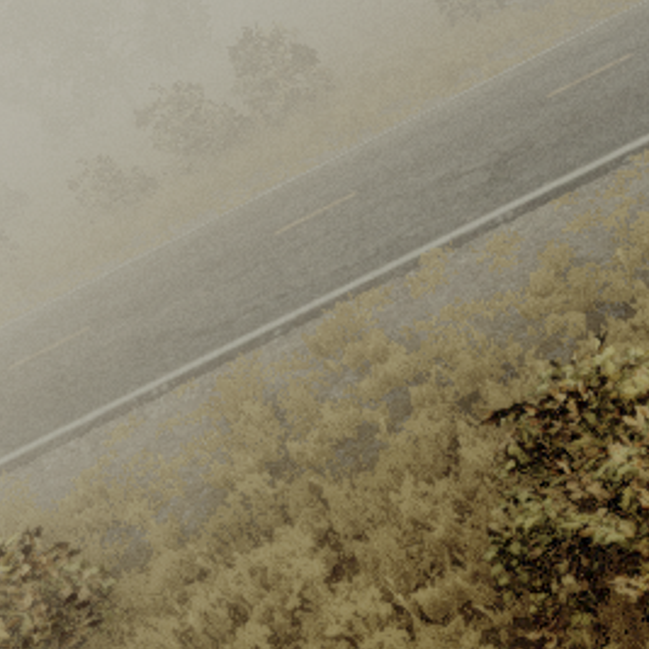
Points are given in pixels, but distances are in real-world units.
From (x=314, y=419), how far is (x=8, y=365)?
914 centimetres

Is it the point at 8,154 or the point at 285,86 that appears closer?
the point at 285,86

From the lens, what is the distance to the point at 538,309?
8.94m

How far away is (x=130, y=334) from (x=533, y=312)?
8110 millimetres

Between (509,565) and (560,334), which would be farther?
(560,334)

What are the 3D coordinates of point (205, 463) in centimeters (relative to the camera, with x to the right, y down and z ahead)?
(-142, 170, 990)

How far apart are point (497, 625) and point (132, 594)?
351 centimetres

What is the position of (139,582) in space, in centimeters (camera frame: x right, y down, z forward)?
(-168, 240, 757)

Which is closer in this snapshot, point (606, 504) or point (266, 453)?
point (606, 504)

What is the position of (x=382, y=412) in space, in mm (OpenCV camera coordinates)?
(689, 974, 8734)

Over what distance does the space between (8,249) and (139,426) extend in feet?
61.0

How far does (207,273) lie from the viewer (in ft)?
49.6

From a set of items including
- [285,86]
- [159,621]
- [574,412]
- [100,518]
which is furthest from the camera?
[285,86]

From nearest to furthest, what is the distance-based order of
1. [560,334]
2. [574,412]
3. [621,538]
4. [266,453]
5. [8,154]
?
1. [621,538]
2. [574,412]
3. [560,334]
4. [266,453]
5. [8,154]

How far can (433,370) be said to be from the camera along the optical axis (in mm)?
8596

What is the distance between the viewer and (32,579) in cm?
786

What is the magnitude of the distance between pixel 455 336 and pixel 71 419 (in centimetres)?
659

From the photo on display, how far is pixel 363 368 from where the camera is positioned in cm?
988

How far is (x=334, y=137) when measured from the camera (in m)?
20.4

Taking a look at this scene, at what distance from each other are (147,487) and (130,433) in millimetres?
1684

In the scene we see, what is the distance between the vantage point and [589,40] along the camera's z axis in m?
16.3

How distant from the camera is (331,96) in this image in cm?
2312

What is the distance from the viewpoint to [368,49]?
27.3 m
